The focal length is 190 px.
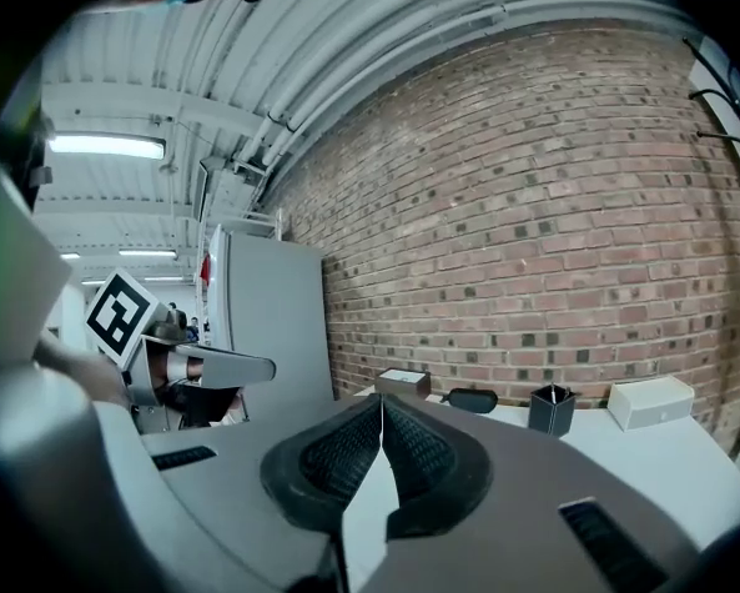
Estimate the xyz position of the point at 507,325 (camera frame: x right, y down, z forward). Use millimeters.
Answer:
(447, 92, 523)

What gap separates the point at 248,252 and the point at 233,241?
8.1cm

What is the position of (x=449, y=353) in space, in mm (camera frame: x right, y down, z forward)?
(299, 216, 653)

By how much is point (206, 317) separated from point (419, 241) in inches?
50.11

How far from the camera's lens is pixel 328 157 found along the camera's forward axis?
1.16m

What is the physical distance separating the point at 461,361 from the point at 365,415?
25.85 inches

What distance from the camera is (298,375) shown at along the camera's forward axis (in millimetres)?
875

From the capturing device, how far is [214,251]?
2.343ft

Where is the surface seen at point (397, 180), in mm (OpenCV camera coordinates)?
(122, -543, 797)

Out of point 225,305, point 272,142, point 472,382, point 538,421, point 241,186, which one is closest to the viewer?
point 538,421

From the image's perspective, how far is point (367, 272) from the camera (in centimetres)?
92.0

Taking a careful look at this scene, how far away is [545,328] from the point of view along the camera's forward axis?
0.44 m

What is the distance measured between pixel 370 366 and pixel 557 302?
830mm

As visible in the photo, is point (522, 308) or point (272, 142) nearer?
point (522, 308)

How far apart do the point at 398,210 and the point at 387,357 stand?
2.213 ft

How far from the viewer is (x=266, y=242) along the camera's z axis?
822 mm

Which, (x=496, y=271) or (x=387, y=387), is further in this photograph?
(x=387, y=387)

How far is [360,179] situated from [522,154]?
2.573ft

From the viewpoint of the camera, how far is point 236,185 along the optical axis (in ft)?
5.33

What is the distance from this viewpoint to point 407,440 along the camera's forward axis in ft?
0.26

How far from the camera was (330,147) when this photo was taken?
45.62 inches

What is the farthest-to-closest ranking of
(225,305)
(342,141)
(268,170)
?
1. (268,170)
2. (342,141)
3. (225,305)

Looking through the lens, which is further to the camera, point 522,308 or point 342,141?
point 342,141
